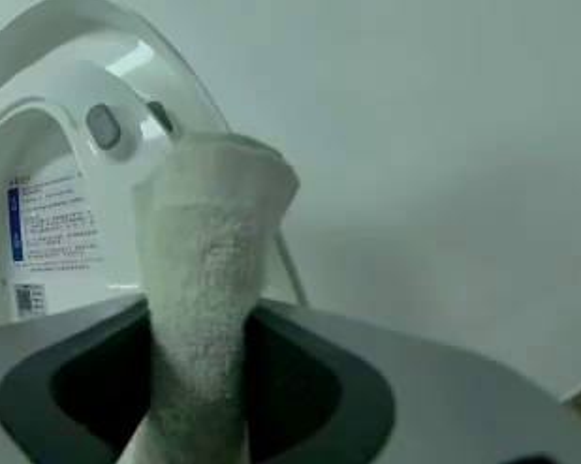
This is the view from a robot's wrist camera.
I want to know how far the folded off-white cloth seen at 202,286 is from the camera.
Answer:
0.084 m.
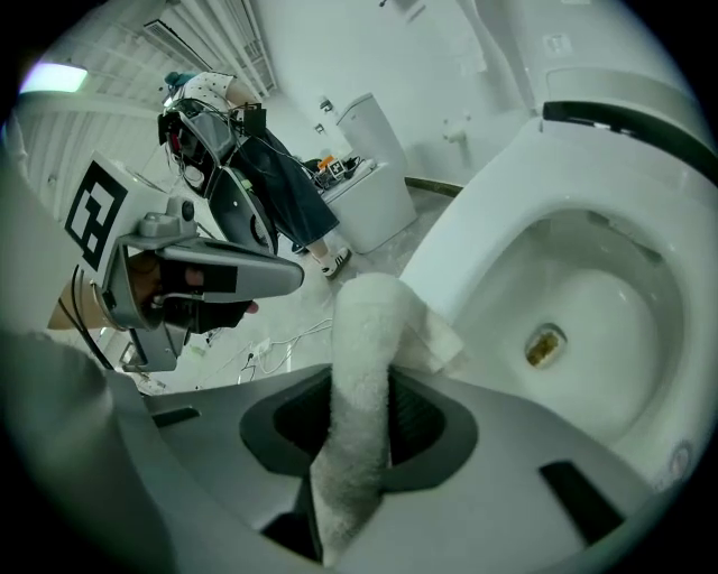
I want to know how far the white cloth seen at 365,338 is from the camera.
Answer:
0.088 m.
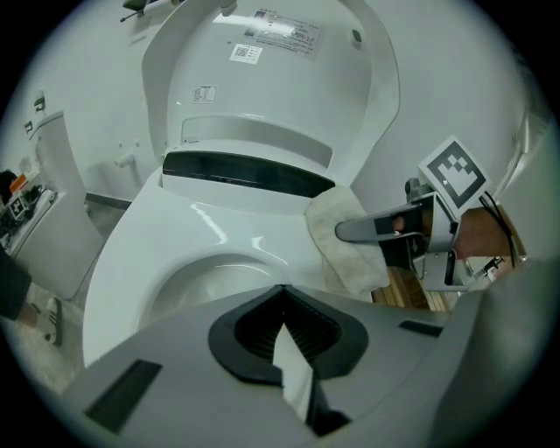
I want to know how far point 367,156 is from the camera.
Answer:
0.204 m.
